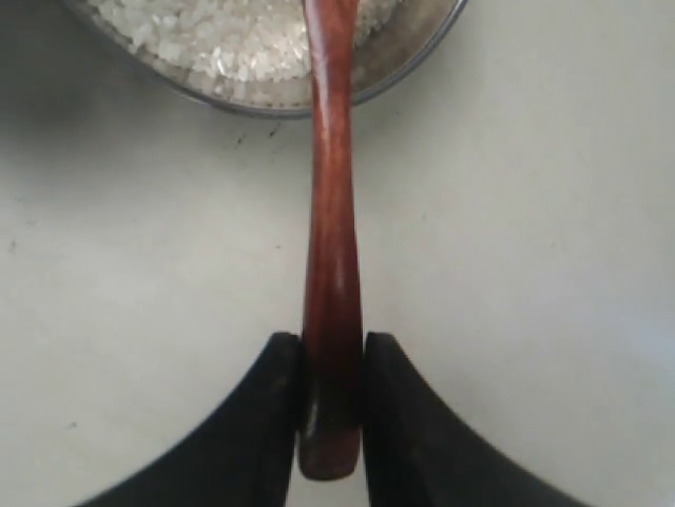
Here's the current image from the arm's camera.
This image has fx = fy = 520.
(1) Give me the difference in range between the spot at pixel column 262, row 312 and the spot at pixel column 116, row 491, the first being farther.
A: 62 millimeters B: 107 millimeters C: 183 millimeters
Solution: C: 183 millimeters
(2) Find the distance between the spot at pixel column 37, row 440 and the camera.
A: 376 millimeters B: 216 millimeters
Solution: B: 216 millimeters
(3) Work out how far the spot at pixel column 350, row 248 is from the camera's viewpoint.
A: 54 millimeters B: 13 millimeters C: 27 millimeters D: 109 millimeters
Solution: D: 109 millimeters
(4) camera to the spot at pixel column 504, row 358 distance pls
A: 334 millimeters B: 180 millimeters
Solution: A: 334 millimeters
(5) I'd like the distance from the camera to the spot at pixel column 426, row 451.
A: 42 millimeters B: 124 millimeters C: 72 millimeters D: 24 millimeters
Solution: C: 72 millimeters
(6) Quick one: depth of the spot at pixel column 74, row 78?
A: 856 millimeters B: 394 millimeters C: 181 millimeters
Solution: C: 181 millimeters
